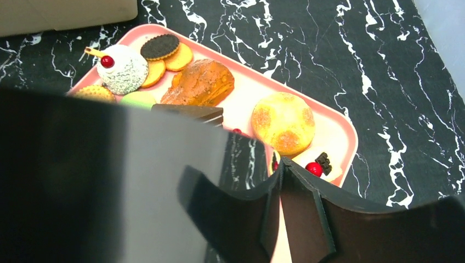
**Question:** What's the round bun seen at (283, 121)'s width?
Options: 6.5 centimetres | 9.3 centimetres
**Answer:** 6.5 centimetres

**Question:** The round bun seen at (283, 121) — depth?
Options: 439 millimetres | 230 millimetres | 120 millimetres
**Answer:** 230 millimetres

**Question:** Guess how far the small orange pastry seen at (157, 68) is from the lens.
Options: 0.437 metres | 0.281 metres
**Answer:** 0.281 metres

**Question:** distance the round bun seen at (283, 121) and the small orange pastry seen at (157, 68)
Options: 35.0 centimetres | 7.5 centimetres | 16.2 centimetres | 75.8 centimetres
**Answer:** 16.2 centimetres

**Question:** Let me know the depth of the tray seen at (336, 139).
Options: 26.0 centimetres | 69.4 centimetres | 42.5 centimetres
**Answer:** 26.0 centimetres

